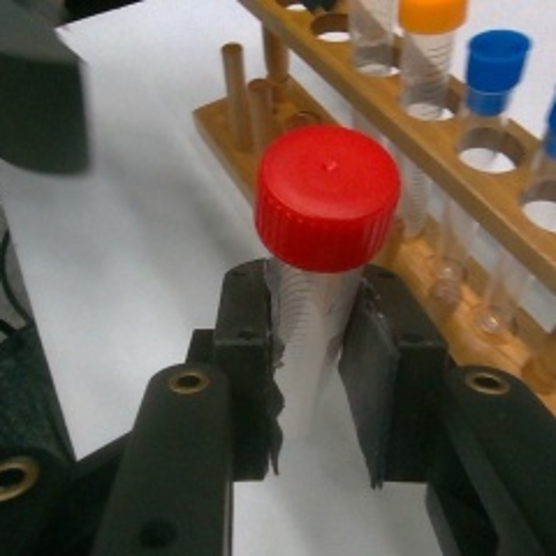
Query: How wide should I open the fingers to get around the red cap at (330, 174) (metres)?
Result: Approximately 0.015m.
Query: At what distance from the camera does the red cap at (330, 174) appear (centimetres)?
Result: Approximately 5.7cm.
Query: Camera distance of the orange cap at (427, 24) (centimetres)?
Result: Approximately 15.1cm.
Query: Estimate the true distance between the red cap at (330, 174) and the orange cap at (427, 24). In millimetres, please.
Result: Approximately 121mm.
